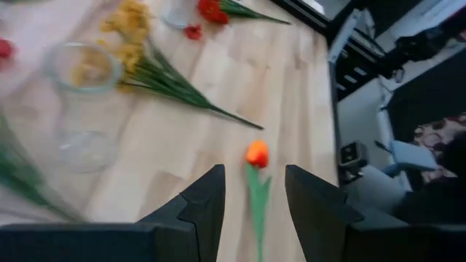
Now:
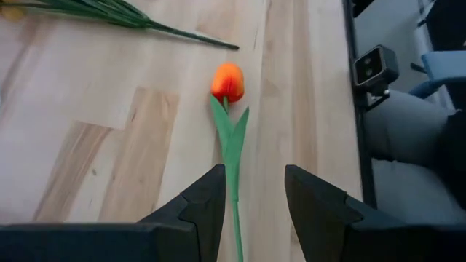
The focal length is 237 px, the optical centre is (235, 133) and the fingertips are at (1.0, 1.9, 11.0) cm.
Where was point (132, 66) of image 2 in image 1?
[194, 134]
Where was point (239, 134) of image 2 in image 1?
[264, 190]
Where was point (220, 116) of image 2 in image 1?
[252, 178]
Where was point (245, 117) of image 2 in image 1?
[269, 180]
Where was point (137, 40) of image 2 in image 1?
[198, 115]
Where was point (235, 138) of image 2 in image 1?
[261, 194]
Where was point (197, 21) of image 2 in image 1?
[237, 105]
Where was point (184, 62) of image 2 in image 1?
[228, 135]
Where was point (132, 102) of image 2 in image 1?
[193, 161]
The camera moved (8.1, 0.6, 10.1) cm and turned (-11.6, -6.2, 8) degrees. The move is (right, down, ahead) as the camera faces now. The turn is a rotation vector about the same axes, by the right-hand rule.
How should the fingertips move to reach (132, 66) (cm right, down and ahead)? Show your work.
In image 1: (194, 134)
Lens distortion: small
With the camera's turn undone = (194, 134) rotated by (11.6, 6.2, -8) degrees = (217, 90)
Parallax in x = 217 - 132 = 85 px
Pixels from centre = 217 - 235 = -18 px
Depth = (focal length * move right - pixels from centre * move ahead) / parallax = (237 * 8.1 - (-18) * 10.1) / 85 = (1919.7 - (-181.8)) / 85 = 2101.5 / 85 = 24.7 cm
Right of the camera = (x - centre x) * depth / focal length = (132 - 235) * 24.7 / 237 = -10.7 cm
Down from the camera = (y - centre y) * depth / focal length = (66 - 133) * 24.7 / 237 = -7.0 cm
Offset = (right, down, depth) - fingertips = (-10.7, -7.0, 24.7) - (1.0, 1.9, 11.0) = (-11.7, -8.9, 13.7) cm
Between the fingers? no
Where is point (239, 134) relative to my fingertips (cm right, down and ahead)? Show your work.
In image 1: (264, 190)
Lens distortion: small
With the camera's turn undone = (264, 190) rotated by (11.6, 6.2, -8) degrees = (294, 135)
Parallax in x = 294 - 239 = 55 px
Pixels from centre = 294 - 235 = 59 px
Depth = (focal length * move right - pixels from centre * move ahead) / parallax = (237 * 8.1 - 59 * 10.1) / 55 = (1919.7 - 595.9) / 55 = 1323.8 / 55 = 24.1 cm
Right of the camera = (x - centre x) * depth / focal length = (239 - 235) * 24.1 / 237 = 0.4 cm
Down from the camera = (y - centre y) * depth / focal length = (134 - 133) * 24.1 / 237 = 0.1 cm
Offset = (right, down, depth) - fingertips = (0.4, 0.1, 24.1) - (1.0, 1.9, 11.0) = (-0.6, -1.8, 13.1) cm
Between the fingers? no
